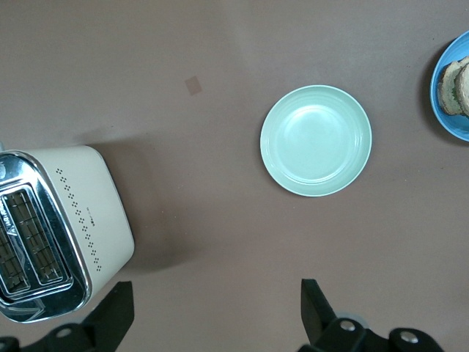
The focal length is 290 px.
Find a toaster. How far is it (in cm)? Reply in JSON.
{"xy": [66, 235], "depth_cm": 39.4}
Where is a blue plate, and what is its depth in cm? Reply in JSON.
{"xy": [316, 130], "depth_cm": 52.4}
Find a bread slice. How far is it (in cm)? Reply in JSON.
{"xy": [448, 102], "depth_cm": 49.7}
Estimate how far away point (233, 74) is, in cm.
52.0
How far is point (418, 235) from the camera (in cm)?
55.3
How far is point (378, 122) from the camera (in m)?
0.522
